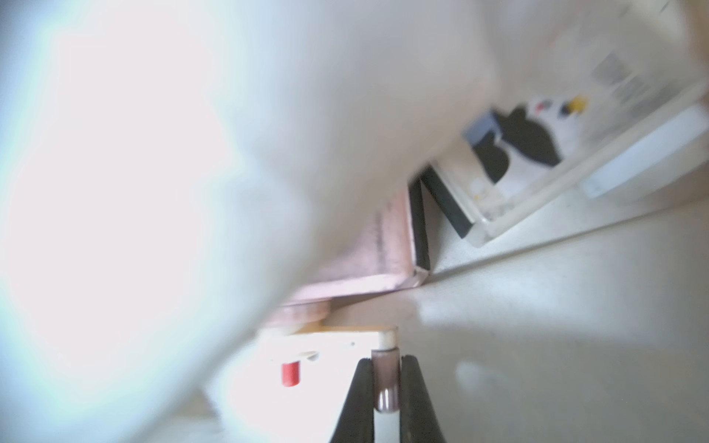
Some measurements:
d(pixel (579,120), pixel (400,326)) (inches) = 4.4
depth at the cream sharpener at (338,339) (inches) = 4.2
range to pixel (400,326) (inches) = 4.9
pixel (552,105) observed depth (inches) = 4.0
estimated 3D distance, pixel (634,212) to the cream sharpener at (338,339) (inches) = 5.1
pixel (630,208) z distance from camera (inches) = 3.9
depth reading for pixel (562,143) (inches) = 3.9
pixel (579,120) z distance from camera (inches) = 3.9
